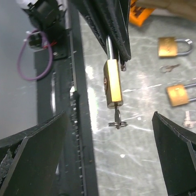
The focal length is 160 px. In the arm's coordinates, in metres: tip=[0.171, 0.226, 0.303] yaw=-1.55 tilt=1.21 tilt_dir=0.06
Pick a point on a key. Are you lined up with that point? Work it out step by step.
Key: at (117, 118)
Spot straight below the gripper: (109, 116)
Gap right in the image ≈ 0.010 m
Gap up in the image ≈ -0.007 m
Image right, in the arm's axes = (cos(yaw), sin(yaw)) = (cos(-1.55), sin(-1.55)) = (0.021, -1.000)
Image up, in the arm's axes = (-sin(yaw), cos(yaw)) = (1.000, 0.021)
Move = gap right * image right + gap up * image up = 0.010 * (0.021, -1.000) + (-0.007) * (1.000, 0.021) = (-0.007, -0.010) m
Goal = tip + move = (0.171, 0.226) + (-0.007, -0.010) = (0.164, 0.216) m
Length of the move = sqrt((-0.007)^2 + (-0.010)^2) = 0.012 m
Lined up (within 0.02 m)? 0.012 < 0.02, so yes
